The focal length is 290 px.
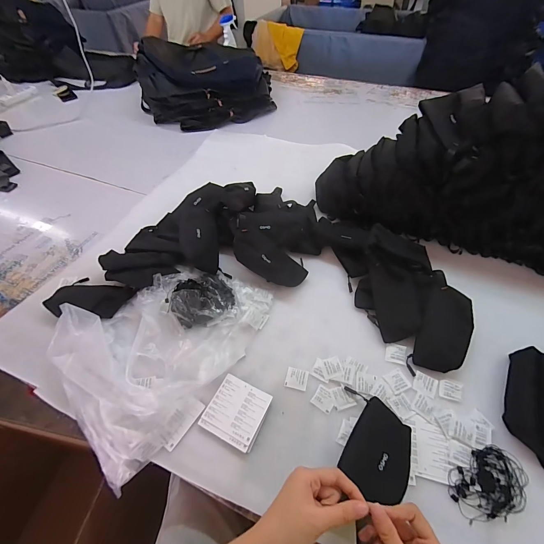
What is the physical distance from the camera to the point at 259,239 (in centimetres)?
72.7

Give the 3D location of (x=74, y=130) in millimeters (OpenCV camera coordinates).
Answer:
(-912, -654, 1359)

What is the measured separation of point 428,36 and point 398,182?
2.084 meters

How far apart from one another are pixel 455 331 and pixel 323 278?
30.0 cm

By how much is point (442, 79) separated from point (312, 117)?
60.06 inches

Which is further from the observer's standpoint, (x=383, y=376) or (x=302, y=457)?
(x=383, y=376)

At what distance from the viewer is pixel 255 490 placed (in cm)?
47.0

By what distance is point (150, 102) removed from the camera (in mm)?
1297

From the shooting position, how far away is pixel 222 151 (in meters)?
1.149

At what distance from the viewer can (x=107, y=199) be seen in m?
0.987

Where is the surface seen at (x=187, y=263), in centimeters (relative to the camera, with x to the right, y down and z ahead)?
(-21.9, -2.1, 76.7)

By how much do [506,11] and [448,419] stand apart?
2.470 meters

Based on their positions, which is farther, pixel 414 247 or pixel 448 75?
pixel 448 75

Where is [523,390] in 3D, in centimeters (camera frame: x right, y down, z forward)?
(45.1, 21.3, 52.7)

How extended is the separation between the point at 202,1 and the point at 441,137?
2040mm

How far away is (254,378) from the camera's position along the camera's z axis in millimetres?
582

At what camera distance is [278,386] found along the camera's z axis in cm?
57.4

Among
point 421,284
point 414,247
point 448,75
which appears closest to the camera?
point 421,284

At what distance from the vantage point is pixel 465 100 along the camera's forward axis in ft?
2.065

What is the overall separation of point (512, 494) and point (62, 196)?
1.381m

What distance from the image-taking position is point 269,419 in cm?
53.4

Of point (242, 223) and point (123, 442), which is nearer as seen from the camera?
point (123, 442)

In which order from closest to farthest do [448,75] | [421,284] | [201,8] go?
[421,284] < [201,8] < [448,75]
